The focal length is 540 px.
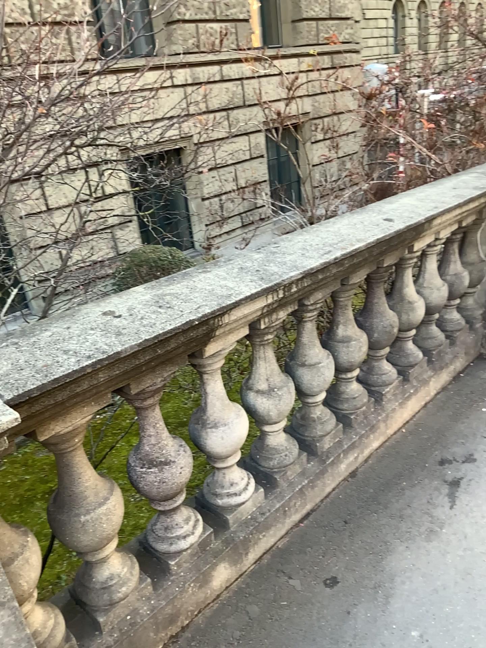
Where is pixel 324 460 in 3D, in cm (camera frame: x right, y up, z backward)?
(34, -59, -219)

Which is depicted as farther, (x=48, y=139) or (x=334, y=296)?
(x=334, y=296)

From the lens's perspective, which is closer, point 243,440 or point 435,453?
point 243,440

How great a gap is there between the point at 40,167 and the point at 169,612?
1.43 meters

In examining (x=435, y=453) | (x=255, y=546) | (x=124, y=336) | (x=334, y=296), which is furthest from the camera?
(x=435, y=453)

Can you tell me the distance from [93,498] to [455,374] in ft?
7.34

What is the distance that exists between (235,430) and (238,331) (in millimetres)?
373

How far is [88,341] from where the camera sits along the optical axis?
125 centimetres

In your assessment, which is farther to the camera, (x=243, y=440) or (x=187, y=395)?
(x=187, y=395)

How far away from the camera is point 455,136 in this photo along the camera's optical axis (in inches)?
156

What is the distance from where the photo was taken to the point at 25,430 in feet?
3.95

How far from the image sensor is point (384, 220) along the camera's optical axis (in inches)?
84.1

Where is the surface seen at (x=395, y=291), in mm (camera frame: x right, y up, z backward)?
(727, 123, -2543)

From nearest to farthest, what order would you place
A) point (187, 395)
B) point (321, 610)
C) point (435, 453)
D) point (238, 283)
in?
1. point (238, 283)
2. point (321, 610)
3. point (435, 453)
4. point (187, 395)

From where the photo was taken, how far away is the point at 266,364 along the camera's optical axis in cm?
195

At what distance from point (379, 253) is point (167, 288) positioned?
96 cm

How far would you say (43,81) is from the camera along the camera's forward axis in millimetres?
1516

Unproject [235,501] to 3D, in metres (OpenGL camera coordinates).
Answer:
(-0.02, -0.65, -1.88)

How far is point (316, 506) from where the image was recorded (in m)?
2.16

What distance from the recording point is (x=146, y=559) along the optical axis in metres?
1.63

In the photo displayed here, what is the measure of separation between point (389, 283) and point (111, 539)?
1653mm

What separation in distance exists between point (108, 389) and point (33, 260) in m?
0.77

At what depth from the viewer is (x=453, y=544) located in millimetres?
1937
